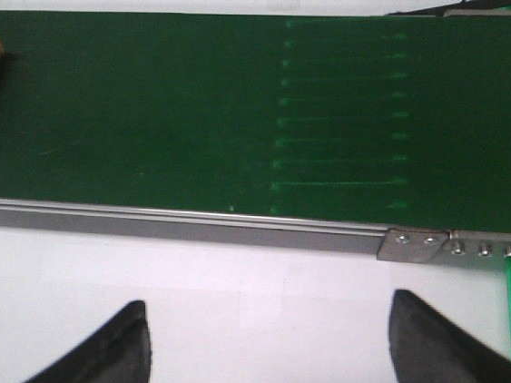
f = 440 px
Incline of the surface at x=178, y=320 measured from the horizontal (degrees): 0
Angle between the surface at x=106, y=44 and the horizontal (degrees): 1
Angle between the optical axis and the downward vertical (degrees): 22
